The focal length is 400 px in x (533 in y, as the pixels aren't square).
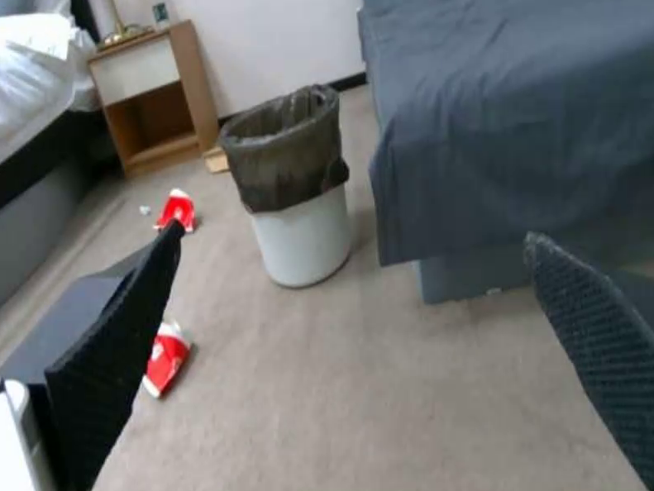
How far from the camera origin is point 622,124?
540 millimetres

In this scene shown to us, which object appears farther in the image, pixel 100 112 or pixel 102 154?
pixel 102 154

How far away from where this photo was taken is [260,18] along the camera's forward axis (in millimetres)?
1883

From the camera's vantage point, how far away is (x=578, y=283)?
0.096 meters

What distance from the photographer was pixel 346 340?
708 millimetres

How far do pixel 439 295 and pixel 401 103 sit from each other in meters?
0.270

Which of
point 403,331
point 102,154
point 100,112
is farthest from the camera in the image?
point 102,154

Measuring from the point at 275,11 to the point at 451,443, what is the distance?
5.699ft

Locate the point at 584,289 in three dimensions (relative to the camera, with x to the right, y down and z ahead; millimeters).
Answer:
(60, 8, 94)

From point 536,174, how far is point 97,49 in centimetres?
177.9

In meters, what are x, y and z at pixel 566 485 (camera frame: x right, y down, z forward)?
(0.263, 0.198, 0.438)

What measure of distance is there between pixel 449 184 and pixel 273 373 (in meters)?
0.373

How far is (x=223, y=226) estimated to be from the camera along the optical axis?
3.922ft

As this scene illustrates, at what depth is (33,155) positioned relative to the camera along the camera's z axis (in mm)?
1403

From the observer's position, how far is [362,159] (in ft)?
4.261

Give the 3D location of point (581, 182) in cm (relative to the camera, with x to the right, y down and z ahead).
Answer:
(35.9, -6.7, 56.8)

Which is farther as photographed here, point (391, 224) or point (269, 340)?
point (269, 340)

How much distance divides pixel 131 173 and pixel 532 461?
72.42 inches

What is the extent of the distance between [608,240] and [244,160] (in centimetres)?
62.4

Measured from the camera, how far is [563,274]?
0.334 feet

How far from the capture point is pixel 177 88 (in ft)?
6.301

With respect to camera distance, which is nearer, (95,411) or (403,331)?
(95,411)

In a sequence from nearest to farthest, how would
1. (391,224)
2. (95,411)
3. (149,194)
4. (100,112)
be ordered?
(95,411) < (391,224) < (149,194) < (100,112)
